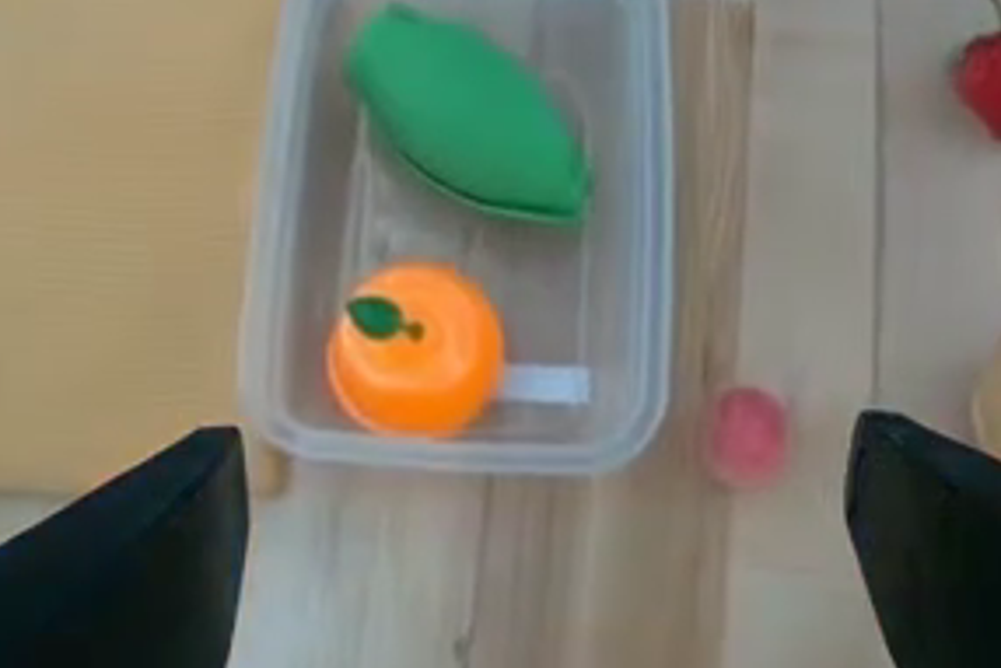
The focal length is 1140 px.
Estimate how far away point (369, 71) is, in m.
0.364
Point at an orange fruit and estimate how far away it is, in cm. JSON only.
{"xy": [418, 361], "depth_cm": 32.6}
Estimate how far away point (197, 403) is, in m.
0.355
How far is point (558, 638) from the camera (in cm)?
34.6
